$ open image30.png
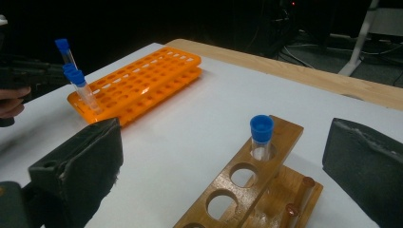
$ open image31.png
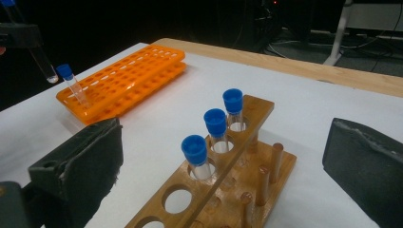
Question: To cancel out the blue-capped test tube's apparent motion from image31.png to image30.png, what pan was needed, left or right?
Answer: Right

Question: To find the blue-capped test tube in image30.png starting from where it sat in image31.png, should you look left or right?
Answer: Right

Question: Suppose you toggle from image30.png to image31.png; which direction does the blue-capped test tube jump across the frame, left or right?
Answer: Left

